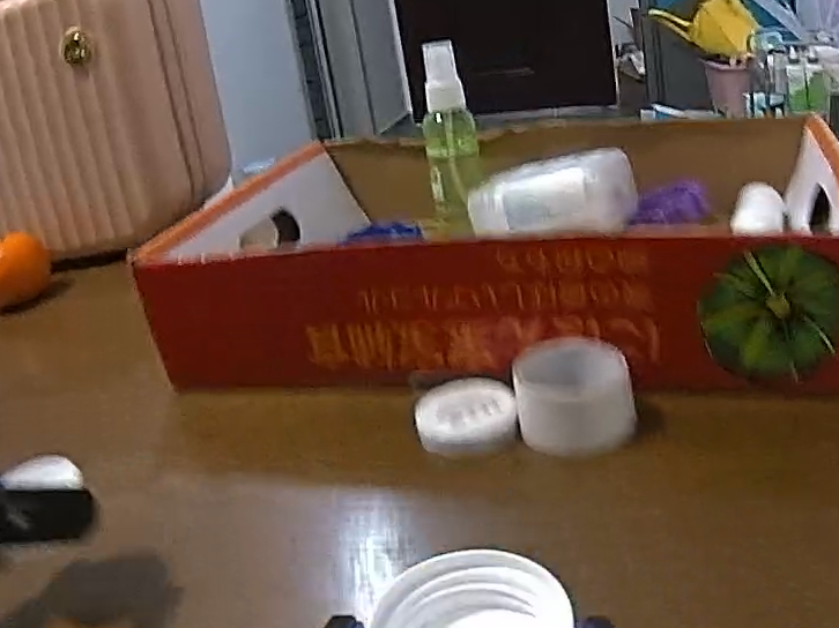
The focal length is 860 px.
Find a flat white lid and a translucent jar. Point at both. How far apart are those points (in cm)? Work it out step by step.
Flat white lid: pixel (465, 416), depth ≈ 33.7 cm
Translucent jar: pixel (574, 397), depth ≈ 31.1 cm
Gap across the image ≈ 4.0 cm
Depth gap = 33.7 - 31.1 = 2.6 cm
Straight-line distance = sqrt(gap across the image^2 + depth gap^2) = sqrt(4.0^2 + 2.6^2) = 4.8 cm
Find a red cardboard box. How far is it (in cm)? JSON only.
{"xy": [514, 319], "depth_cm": 34.5}
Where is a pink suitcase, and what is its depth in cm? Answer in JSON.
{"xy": [42, 110], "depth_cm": 58.4}
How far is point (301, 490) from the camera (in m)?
0.326
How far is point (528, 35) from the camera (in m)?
4.492
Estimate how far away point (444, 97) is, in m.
0.490
